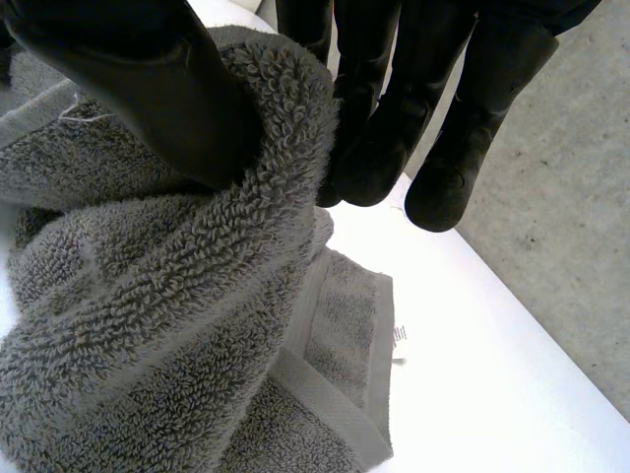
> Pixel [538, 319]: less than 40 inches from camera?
Yes.
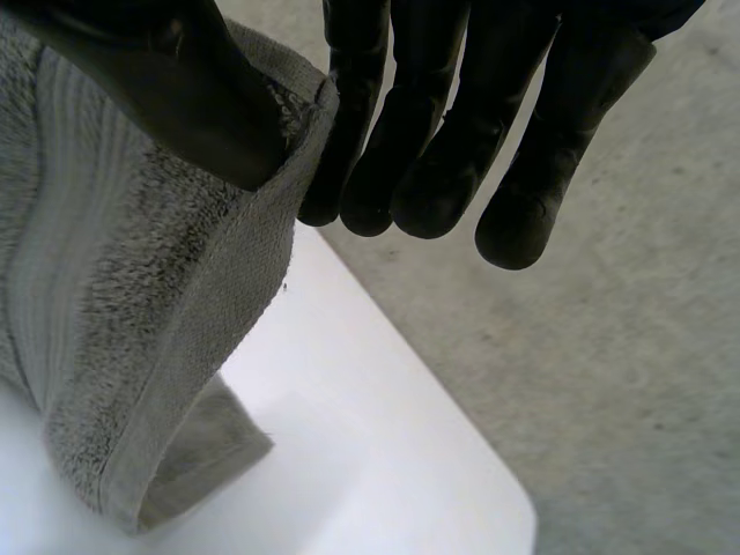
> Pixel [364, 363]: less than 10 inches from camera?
No.
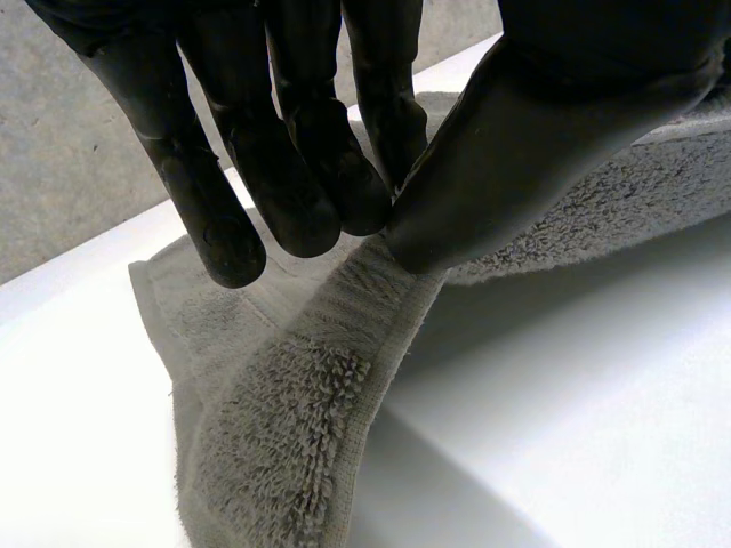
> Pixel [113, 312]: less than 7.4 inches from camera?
No.
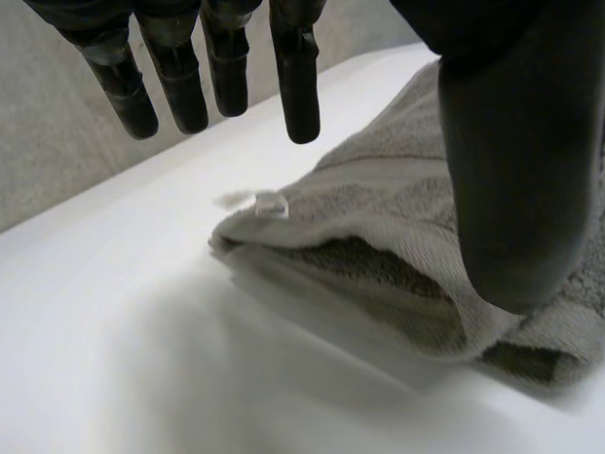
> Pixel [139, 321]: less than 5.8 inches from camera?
No.
